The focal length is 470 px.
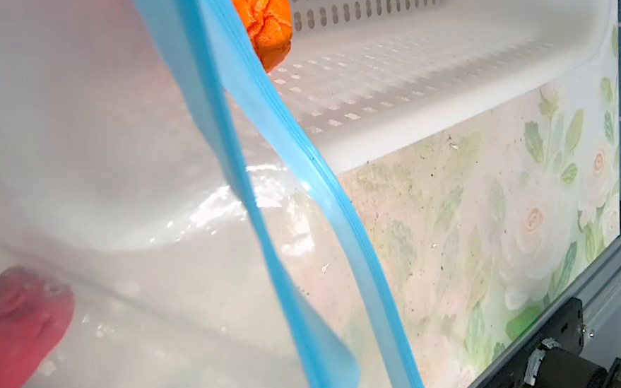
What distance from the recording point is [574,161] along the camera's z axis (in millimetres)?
525

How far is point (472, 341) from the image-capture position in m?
0.46

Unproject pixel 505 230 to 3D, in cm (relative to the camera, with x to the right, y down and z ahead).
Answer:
(19.4, 3.3, 46.2)

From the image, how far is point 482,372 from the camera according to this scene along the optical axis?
479mm

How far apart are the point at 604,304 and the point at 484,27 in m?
0.48

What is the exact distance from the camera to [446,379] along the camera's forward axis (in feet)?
1.45

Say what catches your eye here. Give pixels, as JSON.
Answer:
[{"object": "zipper", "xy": [197, 49]}]

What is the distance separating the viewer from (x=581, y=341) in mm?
586

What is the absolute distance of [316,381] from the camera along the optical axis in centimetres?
8.6

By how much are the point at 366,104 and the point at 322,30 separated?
0.342 ft

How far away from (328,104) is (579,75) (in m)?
0.42

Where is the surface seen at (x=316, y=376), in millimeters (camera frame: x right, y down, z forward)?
(1, 29, 86)

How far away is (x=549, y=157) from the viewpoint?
49.1 centimetres

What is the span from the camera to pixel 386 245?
0.36 meters

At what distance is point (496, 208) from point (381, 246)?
15.2 centimetres
